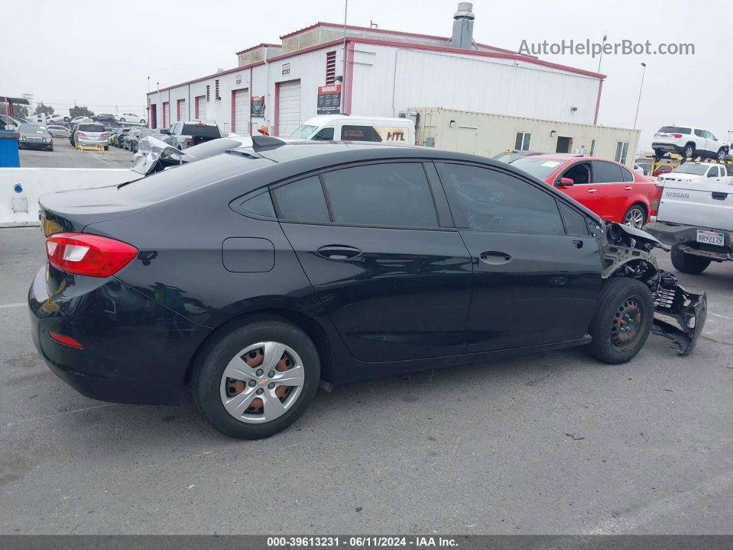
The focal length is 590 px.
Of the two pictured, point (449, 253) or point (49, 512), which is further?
point (449, 253)

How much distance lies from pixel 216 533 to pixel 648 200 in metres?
11.6

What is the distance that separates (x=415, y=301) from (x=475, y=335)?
57 cm

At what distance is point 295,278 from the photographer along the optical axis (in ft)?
10.3

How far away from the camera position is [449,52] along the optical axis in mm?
23437

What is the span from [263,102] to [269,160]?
27.9 meters

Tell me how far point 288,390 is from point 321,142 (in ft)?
5.59

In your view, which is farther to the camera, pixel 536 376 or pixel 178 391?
pixel 536 376

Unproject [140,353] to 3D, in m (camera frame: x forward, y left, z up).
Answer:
(2.89, 1.10, -0.38)

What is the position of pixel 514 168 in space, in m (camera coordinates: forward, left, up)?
(4.09, -1.02, 0.74)

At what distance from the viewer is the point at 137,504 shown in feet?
8.90

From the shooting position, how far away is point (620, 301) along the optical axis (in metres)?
4.52

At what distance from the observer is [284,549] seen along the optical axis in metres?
2.49

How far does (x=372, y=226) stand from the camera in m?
3.41

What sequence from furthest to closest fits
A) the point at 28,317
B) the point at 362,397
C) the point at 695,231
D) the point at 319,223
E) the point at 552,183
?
the point at 552,183, the point at 695,231, the point at 28,317, the point at 362,397, the point at 319,223

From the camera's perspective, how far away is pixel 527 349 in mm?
4137

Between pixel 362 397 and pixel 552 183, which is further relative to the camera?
pixel 552 183

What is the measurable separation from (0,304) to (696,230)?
777cm

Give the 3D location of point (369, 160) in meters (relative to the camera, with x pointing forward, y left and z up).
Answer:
(3.55, -0.02, 0.68)

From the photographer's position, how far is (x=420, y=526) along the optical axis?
2654mm

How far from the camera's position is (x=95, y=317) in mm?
2805

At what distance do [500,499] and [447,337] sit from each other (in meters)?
1.10

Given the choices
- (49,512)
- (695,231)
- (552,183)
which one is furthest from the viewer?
(552,183)
